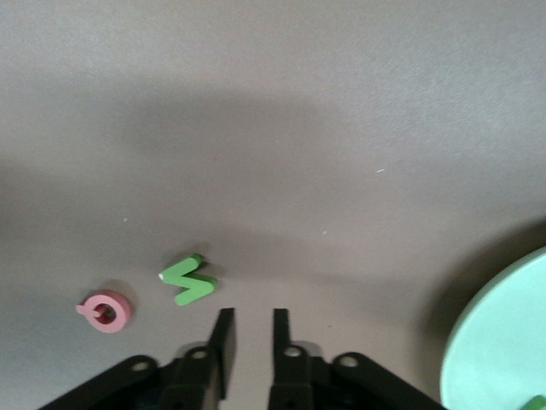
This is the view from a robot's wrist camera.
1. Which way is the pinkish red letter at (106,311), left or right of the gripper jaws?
Left.
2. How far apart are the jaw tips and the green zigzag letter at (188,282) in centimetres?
Around 8.0cm.
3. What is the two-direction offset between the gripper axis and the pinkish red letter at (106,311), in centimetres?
Left: 11.8cm, then down: 3.1cm.
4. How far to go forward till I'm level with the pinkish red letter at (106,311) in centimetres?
Around 8.5cm.
